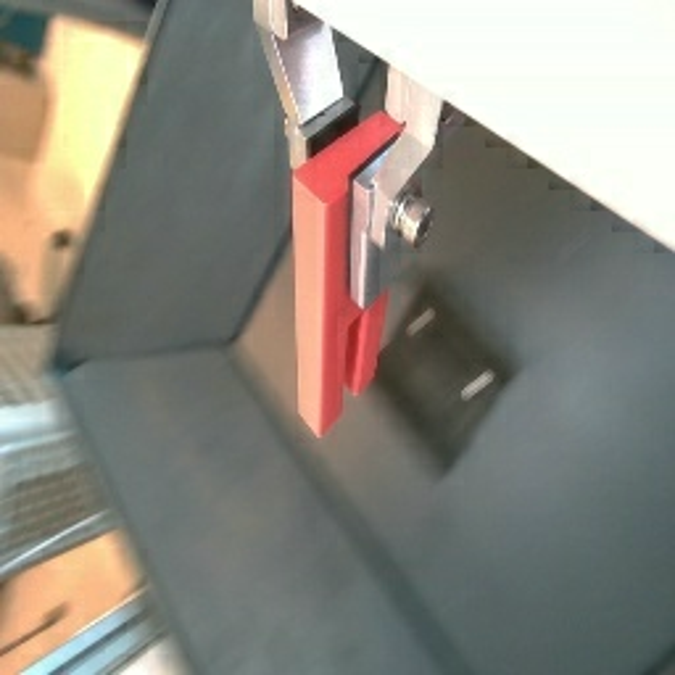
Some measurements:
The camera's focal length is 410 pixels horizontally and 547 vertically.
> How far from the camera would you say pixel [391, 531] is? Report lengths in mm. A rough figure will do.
472
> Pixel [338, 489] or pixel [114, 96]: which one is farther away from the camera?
pixel [114, 96]
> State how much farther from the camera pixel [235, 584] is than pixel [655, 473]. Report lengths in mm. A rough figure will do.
99
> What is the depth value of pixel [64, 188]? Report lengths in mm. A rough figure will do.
1910
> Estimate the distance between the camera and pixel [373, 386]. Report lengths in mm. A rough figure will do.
481
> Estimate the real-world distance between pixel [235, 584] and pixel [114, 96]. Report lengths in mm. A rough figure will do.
1780
